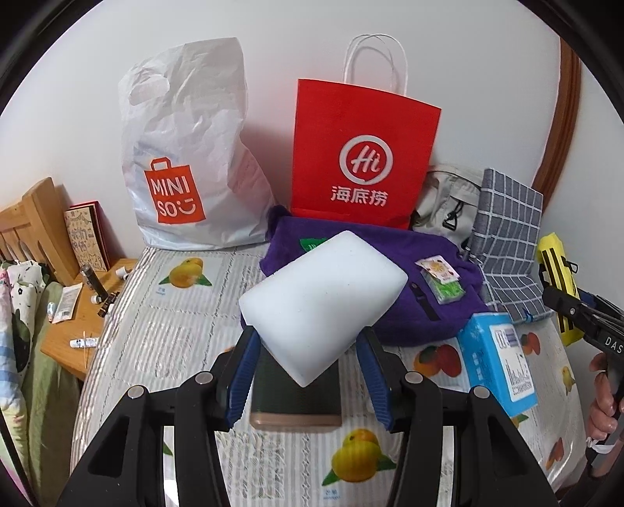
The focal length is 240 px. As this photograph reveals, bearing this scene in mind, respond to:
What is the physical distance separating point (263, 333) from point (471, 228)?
1.552 feet

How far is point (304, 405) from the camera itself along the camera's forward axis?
0.180 meters

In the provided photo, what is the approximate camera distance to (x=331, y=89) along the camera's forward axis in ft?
0.856

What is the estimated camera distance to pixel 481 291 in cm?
34.9

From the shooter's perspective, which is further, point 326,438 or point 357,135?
point 357,135

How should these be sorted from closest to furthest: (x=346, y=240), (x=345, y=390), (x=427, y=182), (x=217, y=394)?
1. (x=217, y=394)
2. (x=346, y=240)
3. (x=345, y=390)
4. (x=427, y=182)

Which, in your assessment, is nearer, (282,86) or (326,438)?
(326,438)

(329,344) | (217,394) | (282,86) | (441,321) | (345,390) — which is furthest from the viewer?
(282,86)

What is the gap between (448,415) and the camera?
6.1 centimetres

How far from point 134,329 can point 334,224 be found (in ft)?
1.200

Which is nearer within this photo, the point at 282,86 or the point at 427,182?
the point at 282,86

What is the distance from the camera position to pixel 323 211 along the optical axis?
41.0 centimetres

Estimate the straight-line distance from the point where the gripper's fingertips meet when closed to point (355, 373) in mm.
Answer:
171

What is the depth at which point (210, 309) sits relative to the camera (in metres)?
0.308

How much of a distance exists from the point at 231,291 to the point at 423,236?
1.183 feet

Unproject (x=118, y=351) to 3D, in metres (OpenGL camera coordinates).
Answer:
(-0.257, -0.108, -0.236)

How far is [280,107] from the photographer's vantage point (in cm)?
37.1

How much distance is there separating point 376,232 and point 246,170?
249 millimetres

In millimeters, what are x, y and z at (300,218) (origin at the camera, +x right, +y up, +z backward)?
(-13, 91, -410)

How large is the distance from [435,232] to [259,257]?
0.344 m

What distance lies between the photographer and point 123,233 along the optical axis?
21.15 inches

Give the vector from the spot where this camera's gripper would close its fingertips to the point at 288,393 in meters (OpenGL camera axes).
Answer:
(-0.017, -0.070, -0.056)

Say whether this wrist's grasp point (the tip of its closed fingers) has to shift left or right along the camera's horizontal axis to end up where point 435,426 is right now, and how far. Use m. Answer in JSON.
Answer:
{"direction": "right", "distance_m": 0.037}

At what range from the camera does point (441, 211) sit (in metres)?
0.418

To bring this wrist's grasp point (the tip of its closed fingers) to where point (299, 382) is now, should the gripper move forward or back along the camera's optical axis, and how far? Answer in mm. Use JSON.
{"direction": "back", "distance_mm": 25}

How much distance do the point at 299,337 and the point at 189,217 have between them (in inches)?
10.97

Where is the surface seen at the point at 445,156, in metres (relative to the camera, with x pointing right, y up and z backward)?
(0.314, 0.262, -0.436)
